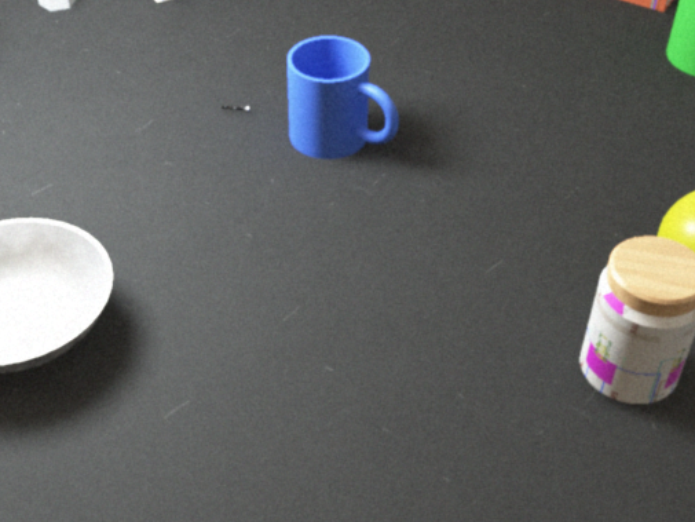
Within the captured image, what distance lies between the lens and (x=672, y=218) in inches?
28.58

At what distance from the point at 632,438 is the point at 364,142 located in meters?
0.343

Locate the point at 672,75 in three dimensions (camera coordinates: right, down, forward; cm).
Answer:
(29.5, -16.9, 95.6)

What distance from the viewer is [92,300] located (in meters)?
0.718

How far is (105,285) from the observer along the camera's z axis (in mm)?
703

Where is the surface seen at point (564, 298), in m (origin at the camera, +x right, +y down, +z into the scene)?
(0.156, 0.027, 0.750)

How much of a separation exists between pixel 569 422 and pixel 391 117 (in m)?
0.284

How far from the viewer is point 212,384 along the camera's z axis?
68.8 cm

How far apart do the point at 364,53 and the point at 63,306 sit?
31.2cm

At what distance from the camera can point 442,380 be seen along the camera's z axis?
0.694m

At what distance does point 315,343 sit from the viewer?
716mm

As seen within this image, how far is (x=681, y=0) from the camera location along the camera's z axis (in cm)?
93.9

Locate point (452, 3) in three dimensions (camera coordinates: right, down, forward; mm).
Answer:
(104, -257, 1044)

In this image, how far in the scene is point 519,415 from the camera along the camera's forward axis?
2.211 feet

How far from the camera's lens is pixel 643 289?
62.0 centimetres
